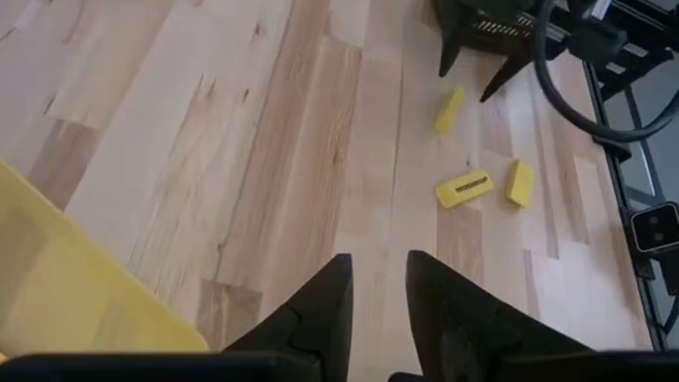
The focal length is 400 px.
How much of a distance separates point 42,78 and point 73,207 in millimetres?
104

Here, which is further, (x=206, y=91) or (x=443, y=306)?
(x=206, y=91)

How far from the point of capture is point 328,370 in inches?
2.31

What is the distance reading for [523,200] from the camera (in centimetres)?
38.0

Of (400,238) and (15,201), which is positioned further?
(400,238)

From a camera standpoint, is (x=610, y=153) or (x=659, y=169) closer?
(x=610, y=153)

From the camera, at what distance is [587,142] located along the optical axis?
47.8 centimetres

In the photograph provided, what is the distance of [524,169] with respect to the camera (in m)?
0.400

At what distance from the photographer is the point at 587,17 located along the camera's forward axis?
0.967ft

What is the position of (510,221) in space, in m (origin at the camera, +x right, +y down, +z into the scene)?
(0.163, 0.029, 0.377)

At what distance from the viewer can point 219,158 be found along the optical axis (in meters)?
0.304

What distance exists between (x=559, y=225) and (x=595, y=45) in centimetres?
18.1

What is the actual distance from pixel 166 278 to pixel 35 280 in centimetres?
6.9

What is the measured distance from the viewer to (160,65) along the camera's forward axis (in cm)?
32.3

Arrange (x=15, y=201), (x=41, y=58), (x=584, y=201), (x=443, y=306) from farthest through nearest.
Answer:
(x=584, y=201) → (x=41, y=58) → (x=15, y=201) → (x=443, y=306)

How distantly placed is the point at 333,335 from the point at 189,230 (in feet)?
0.762

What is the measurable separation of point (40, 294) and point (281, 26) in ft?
0.959

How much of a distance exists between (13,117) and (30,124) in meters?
0.011

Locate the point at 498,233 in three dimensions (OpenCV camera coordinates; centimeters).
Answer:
(14.6, 3.9, 36.5)

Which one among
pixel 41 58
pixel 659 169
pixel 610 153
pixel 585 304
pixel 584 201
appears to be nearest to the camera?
pixel 41 58

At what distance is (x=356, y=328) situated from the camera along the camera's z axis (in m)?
0.282

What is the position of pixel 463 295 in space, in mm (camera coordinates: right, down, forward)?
(24, 20, 77)

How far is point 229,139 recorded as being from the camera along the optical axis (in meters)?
0.314
